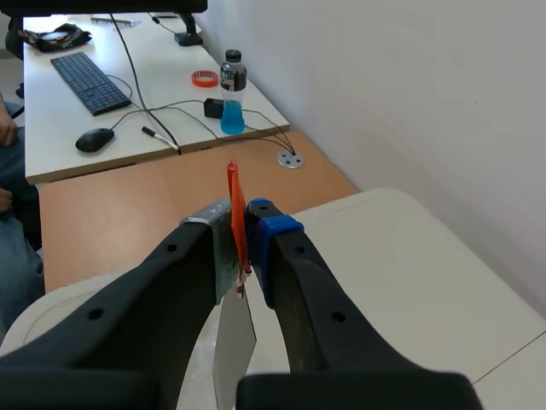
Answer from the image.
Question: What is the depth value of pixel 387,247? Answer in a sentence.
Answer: From the viewpoint of this photo, pixel 387,247 is 17.6 in away.

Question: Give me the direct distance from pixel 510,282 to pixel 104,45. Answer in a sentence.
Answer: The straight-line distance between pixel 510,282 and pixel 104,45 is 57.7 in.

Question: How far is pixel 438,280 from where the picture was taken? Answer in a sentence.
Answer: The camera sees pixel 438,280 at a depth of 16.4 in.

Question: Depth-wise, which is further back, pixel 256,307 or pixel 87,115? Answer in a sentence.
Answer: Looking at pixel 256,307 and pixel 87,115, the one further back is pixel 87,115.

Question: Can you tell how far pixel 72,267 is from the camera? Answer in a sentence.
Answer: In this image, the depth of pixel 72,267 is roughly 24.5 in.

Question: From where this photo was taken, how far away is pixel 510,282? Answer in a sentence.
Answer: The picture puts pixel 510,282 at a depth of 22.3 in.

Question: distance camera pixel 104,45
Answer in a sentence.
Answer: Pixel 104,45 lies at roughly 49.6 in from the camera.

